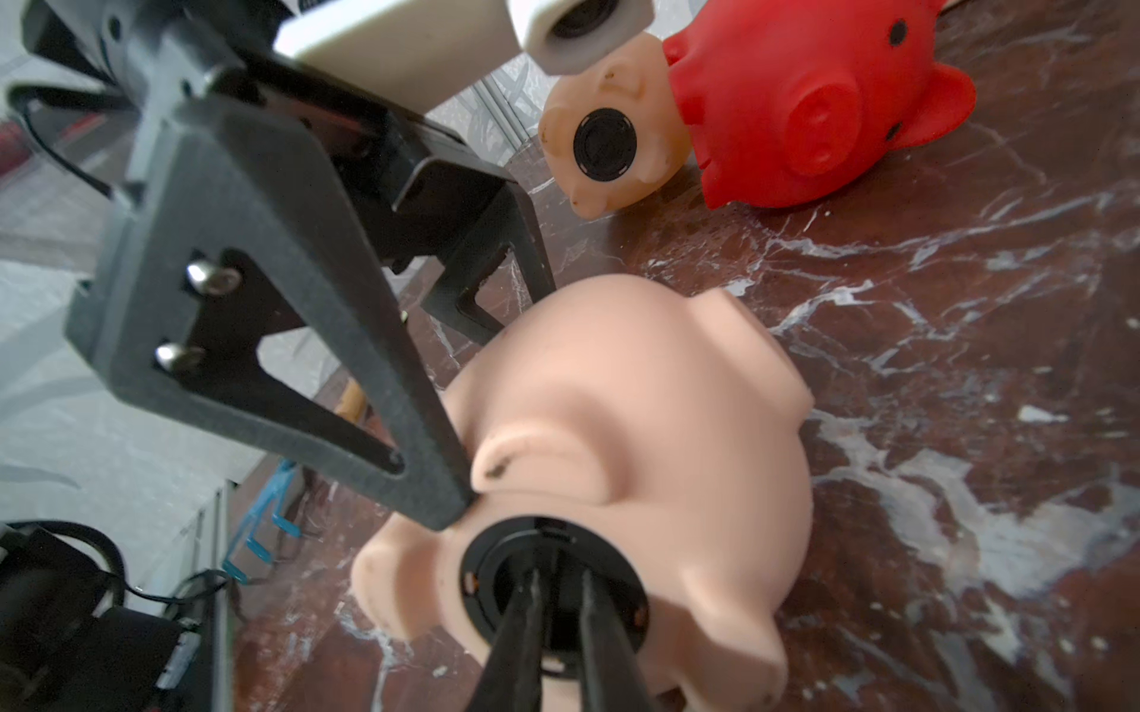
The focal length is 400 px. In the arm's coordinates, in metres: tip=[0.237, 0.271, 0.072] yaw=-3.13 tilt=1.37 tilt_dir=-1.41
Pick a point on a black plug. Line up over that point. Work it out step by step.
Black plug: at (482, 574)
Where the gripper would land: (559, 587)
Offset right in the image ~ -0.013 m
Offset up in the image ~ 0.001 m
Image right, in the arm's axes = (cos(yaw), sin(yaw)) = (cos(-3.13), sin(-3.13)) = (-1.000, -0.012)
Image up, in the arm's axes = (-sin(yaw), cos(yaw)) = (0.012, -1.000)
Move = offset right * image right + offset up * image up = -0.013 * (-1.000, -0.012) + 0.001 * (0.012, -1.000) = (0.013, -0.001) m
Goal = tip + move = (0.237, 0.271) + (0.013, -0.001) = (0.250, 0.270) m
Length of the move = sqrt(0.013**2 + (-0.001)**2) = 0.013 m
Lined up before the move (within 0.02 m)? 0.013 < 0.02, so yes
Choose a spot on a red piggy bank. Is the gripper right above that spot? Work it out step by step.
Red piggy bank: at (803, 105)
Where the gripper would land: (559, 587)
Offset right in the image ~ 0.118 m
Offset up in the image ~ 0.144 m
Image right, in the arm's axes = (cos(yaw), sin(yaw)) = (cos(-3.13), sin(-3.13)) = (-1.000, -0.012)
Image up, in the arm's axes = (-sin(yaw), cos(yaw)) = (0.012, -1.000)
Move = offset right * image right + offset up * image up = 0.118 * (-1.000, -0.012) + 0.144 * (0.012, -1.000) = (-0.116, -0.145) m
Goal = tip + move = (0.237, 0.271) + (-0.116, -0.145) = (0.121, 0.126) m
Length of the move = sqrt((-0.116)**2 + (-0.145)**2) = 0.186 m
Lined up (within 0.02 m)? 0.186 >= 0.02, so no
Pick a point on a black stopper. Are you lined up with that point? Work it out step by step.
Black stopper: at (604, 143)
Where the gripper would land: (559, 587)
Offset right in the image ~ 0.038 m
Offset up in the image ~ 0.266 m
Image right, in the arm's axes = (cos(yaw), sin(yaw)) = (cos(-3.13), sin(-3.13)) = (-1.000, -0.012)
Image up, in the arm's axes = (-sin(yaw), cos(yaw)) = (0.012, -1.000)
Move = offset right * image right + offset up * image up = 0.038 * (-1.000, -0.012) + 0.266 * (0.012, -1.000) = (-0.035, -0.266) m
Goal = tip + move = (0.237, 0.271) + (-0.035, -0.266) = (0.202, 0.005) m
Length of the move = sqrt((-0.035)**2 + (-0.266)**2) = 0.268 m
Lined up (within 0.02 m)? 0.268 >= 0.02, so no
